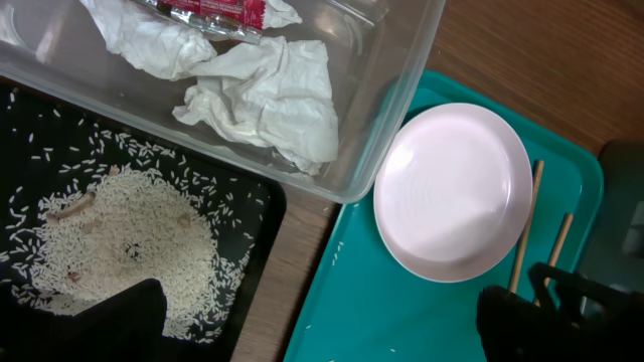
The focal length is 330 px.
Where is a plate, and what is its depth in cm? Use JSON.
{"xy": [453, 197], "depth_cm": 35.7}
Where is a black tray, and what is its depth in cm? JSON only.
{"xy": [27, 116], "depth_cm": 26.2}
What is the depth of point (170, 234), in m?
0.294
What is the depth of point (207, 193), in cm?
29.9
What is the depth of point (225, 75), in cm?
25.0
